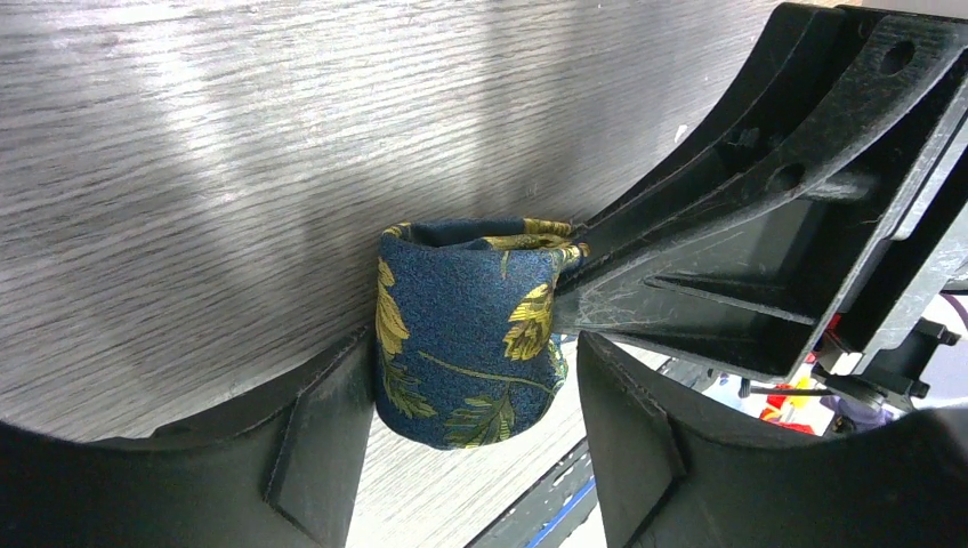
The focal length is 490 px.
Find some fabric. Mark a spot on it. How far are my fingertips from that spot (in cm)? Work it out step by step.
Where the fingertips would meet: pixel (475, 336), depth ≈ 14.9 cm
Fabric: pixel (472, 370), depth ≈ 12.4 cm
Ahead = object depth − fingertip depth = 12.4 − 14.9 = -2.5 cm
Right of the fingertips ≈ -0.1 cm
Down from the fingertips ≈ 0.6 cm
Total distance = √(ahead² + right² + down²) = √((-2.5)² + (-0.1)² + 0.6²) = 2.6 cm
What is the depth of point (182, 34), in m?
0.088
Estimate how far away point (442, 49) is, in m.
0.127
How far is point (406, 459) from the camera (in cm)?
19.3
